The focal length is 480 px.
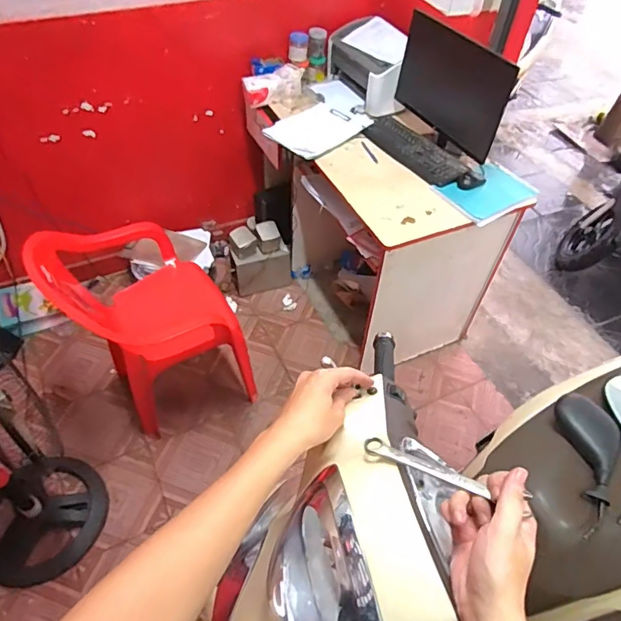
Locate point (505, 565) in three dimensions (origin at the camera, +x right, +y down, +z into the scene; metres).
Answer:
(0.159, 0.208, 0.383)

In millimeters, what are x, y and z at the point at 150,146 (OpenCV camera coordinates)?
(-611, -627, 1883)

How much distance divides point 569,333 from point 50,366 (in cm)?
214.9

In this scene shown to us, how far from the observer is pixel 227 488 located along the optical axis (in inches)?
18.08

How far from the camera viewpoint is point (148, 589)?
1.244 ft

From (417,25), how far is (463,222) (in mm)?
663

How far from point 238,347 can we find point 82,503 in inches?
27.54

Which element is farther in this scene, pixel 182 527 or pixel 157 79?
pixel 157 79

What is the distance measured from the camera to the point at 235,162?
2049 mm

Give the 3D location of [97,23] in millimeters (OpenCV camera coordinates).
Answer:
(-651, -877, 1517)

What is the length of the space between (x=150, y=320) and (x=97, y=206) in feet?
2.49

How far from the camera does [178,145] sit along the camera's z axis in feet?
6.31

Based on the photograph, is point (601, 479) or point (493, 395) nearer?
point (601, 479)

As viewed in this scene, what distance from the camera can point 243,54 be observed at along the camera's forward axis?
1.77 metres

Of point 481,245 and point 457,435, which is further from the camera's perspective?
point 457,435

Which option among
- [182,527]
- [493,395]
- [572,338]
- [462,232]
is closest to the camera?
[182,527]

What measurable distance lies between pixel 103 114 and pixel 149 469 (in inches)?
49.03

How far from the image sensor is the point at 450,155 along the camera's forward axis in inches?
63.31

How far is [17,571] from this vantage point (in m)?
1.43

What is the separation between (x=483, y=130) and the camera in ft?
4.73

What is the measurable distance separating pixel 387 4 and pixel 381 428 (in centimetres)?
180.4

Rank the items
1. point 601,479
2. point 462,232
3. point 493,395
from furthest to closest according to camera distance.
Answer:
1. point 493,395
2. point 462,232
3. point 601,479

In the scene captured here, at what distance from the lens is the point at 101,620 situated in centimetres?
35.1
